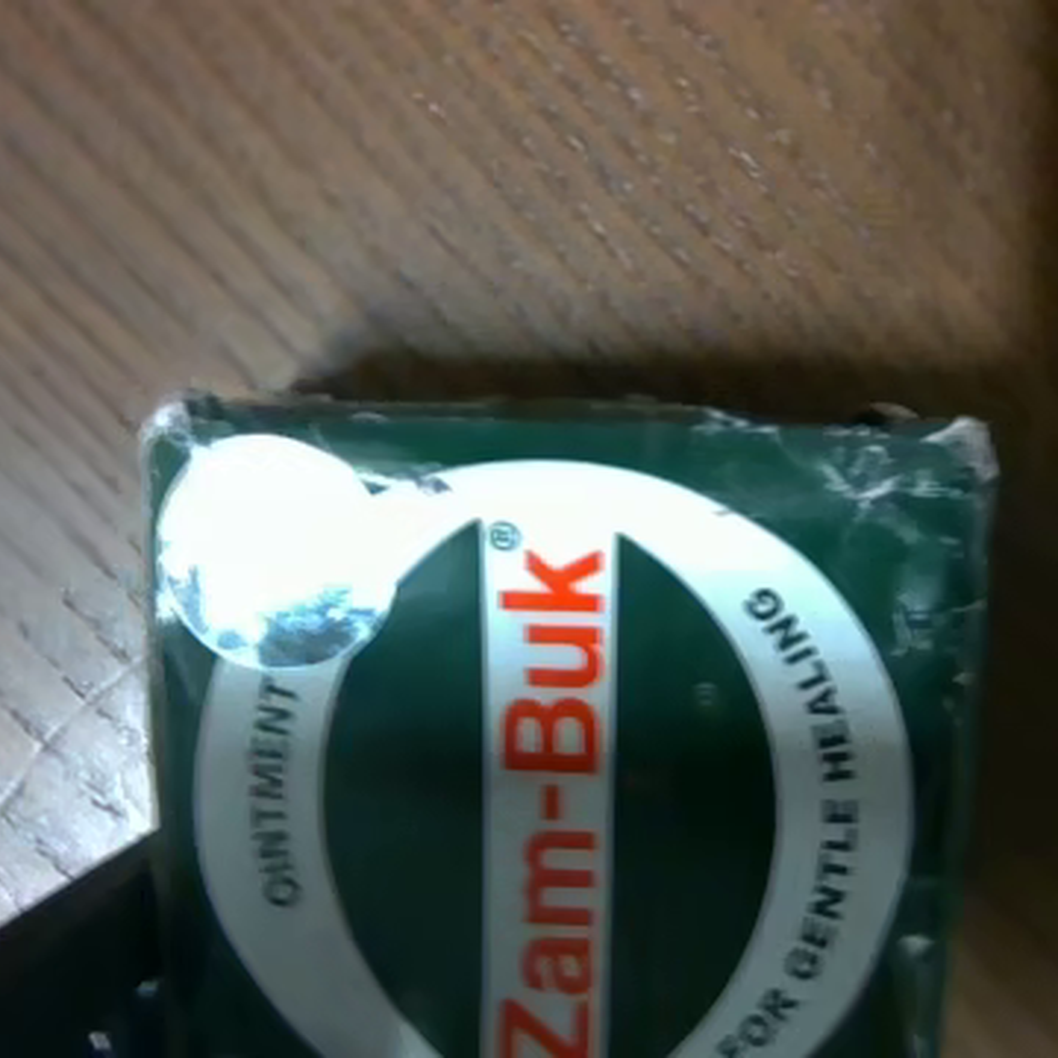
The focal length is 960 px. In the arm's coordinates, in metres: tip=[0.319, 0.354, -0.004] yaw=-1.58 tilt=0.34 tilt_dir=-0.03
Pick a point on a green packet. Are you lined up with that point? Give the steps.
Green packet: at (568, 642)
Where the gripper would land: (671, 875)
Error right in the picture ~ -0.007 m
Error up in the picture ~ 0.028 m
Picture right, in the arm's axes = (cos(yaw), sin(yaw)) = (cos(-1.58), sin(-1.58)) = (-0.009, -1.000)
Picture up, in the arm's axes = (-sin(yaw), cos(yaw)) = (1.000, -0.009)
Move = error right * picture right + error up * picture up = -0.007 * (-0.009, -1.000) + 0.028 * (1.000, -0.009) = (0.028, 0.007) m
New position = tip + move = (0.319, 0.354) + (0.028, 0.007) = (0.347, 0.361) m
Distance to move = sqrt(0.028**2 + 0.007**2) = 0.029 m
Lined up (within 0.02 m)? 0.029 >= 0.02, so no
